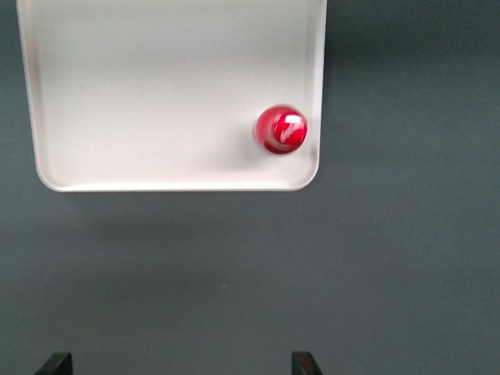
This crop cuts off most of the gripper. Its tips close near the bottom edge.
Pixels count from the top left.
Q1. How far is the coke bottle at (282, 129) from the tool's pointing line, up or down, in the wrist camera image?
A1. 118 mm up.

Q2. Along the hand's up/down axis, how far is the tray at (54, 178) from the gripper's pointing line?
A2. 80 mm up.

Q3. What forward advance puts the fingertips level with the tray at (54, 178)?
A3. 373 mm.

Q4. lateral offset of the tray at (54, 178) from the gripper fingers?
A4. 198 mm to the left.

Q5. How far laterally do the gripper fingers have to travel to be aligned with the coke bottle at (282, 129)?
A5. 76 mm to the right.

